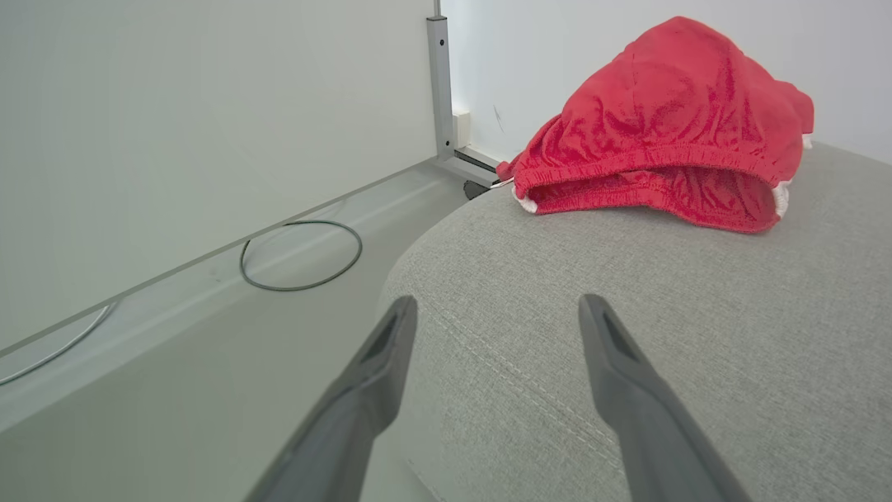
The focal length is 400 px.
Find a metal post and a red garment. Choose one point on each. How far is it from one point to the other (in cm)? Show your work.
Metal post: at (436, 21), depth ~ 78.2 cm
Red garment: at (674, 133), depth ~ 28.9 cm
Offset across the image ~ 49.4 cm
Depth offset = 78.2 - 28.9 = 49.3 cm
Straight-line distance = sqrt(offset across the image**2 + depth offset**2) = sqrt(49.4**2 + 49.3**2) = 69.8 cm
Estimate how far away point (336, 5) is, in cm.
64.7
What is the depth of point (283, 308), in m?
0.688
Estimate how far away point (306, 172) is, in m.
0.740
